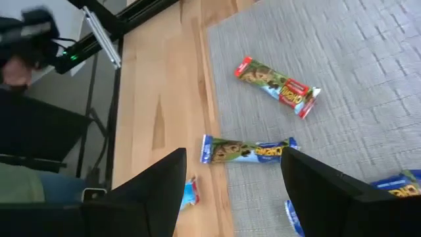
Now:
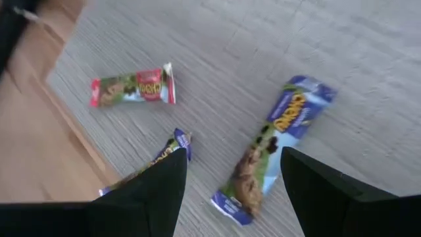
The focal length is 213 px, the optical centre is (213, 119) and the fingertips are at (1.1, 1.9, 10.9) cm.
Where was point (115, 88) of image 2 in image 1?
[263, 76]
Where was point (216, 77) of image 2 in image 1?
[347, 123]
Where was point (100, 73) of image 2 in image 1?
[253, 53]
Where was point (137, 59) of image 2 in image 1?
[290, 65]
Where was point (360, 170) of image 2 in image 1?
out of view
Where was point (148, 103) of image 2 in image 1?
[279, 102]
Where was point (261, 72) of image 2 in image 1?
[390, 146]
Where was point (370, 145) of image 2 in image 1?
out of view
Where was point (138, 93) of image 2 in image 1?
[278, 91]
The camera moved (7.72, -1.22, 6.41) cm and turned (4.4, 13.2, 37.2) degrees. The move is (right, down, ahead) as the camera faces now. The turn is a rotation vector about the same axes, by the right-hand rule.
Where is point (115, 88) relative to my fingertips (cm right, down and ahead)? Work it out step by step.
Match in image 1: (263, 76)
Lens distortion: small
Corrected for the turn = (263, 76) rotated by (-4.4, -13.2, -37.2) degrees = (186, 87)
Disparity in x = 186 − 115 = 71 px
Pixels from centre = 186 − 213 = -27 px
Depth = (focal length × move right − pixels from centre × move ahead) ÷ disparity = (213 × 7.72 − (-27) × 6.41) ÷ 71 = (1644.36 − (-173.07)) ÷ 71 = 1817.43 ÷ 71 = 25.6 cm
Right of the camera = (x − centre x) × depth ÷ focal length = (115 − 213) × 25.6 ÷ 213 = -11.8 cm
Down from the camera = (y − centre y) × depth ÷ focal length = (88 − 119) × 25.6 ÷ 213 = -3.7 cm
From the fingertips = (right, down, depth) − fingertips = (-11.8, -3.7, 25.6) − (1.1, 1.9, 10.9) = (-12.9, -5.6, 14.7) cm
Is that point where the fingertips would close? no
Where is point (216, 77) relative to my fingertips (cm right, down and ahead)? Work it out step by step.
Match in image 1: (347, 123)
Lens distortion: small
Corrected for the turn = (347, 123) rotated by (-4.4, -13.2, -37.2) degrees = (272, 78)
Disparity in x = 272 − 216 = 56 px
Pixels from centre = 272 − 213 = 59 px
Depth = (focal length × move right − pixels from centre × move ahead) ÷ disparity = (213 × 7.72 − 59 × 6.41) ÷ 56 = (1644.36 − 378.19) ÷ 56 = 1266.17 ÷ 56 = 22.6 cm
Right of the camera = (x − centre x) × depth ÷ focal length = (216 − 213) × 22.6 ÷ 213 = 0.3 cm
Down from the camera = (y − centre y) × depth ÷ focal length = (77 − 119) × 22.6 ÷ 213 = -4.5 cm
From the fingertips = (right, down, depth) − fingertips = (0.3, -4.5, 22.6) − (1.1, 1.9, 10.9) = (-0.8, -6.4, 11.7) cm
Is that point where the fingertips would close? no
